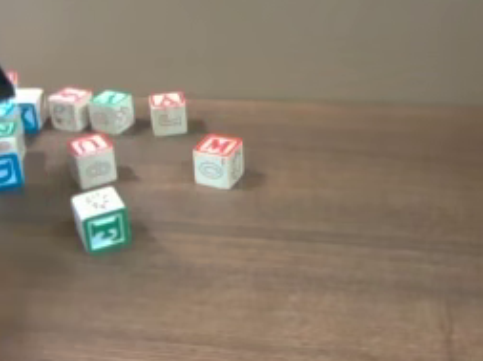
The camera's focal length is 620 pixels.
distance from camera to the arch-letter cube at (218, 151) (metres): 0.481
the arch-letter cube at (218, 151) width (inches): 1.5
